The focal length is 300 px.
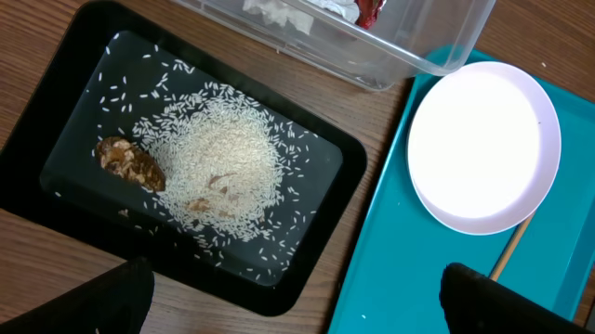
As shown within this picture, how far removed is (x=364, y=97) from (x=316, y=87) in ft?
0.17

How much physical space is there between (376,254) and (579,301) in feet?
0.90

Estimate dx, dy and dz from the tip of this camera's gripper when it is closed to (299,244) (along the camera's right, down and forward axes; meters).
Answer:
(0.002, 0.046, 0.220)

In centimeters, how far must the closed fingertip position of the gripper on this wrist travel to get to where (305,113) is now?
21.1

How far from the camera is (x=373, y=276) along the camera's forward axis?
334 mm

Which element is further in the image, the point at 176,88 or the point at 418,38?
the point at 418,38

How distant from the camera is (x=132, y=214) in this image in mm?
285

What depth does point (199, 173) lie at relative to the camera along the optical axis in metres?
0.29

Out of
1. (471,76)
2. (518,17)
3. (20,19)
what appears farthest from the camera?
(518,17)

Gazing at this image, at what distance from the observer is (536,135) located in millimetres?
344

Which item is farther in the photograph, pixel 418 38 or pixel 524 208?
pixel 524 208

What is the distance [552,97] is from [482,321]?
0.39 metres

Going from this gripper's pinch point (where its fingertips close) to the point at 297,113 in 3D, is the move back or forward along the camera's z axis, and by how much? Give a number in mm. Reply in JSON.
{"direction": "forward", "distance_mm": 199}

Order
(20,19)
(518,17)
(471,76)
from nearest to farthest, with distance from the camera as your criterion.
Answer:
(20,19)
(471,76)
(518,17)

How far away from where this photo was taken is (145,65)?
27.5 cm

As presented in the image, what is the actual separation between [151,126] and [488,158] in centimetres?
36.1

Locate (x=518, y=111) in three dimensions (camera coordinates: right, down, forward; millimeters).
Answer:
(250, -64, 341)

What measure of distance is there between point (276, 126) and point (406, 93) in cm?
14.6

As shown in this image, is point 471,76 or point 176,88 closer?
point 176,88

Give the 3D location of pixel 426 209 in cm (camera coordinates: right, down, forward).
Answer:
(14.3, 4.6, 33.7)

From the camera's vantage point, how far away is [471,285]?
80mm

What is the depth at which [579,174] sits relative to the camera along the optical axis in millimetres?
370

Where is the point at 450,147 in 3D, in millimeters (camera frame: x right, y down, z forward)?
(168, -23, 333)

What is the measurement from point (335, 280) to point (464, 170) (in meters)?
0.19

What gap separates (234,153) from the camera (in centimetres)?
29.3

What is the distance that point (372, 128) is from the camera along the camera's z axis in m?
0.32

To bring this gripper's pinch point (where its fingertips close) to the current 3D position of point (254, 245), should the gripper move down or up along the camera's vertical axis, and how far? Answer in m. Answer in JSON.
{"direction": "down", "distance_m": 0.045}
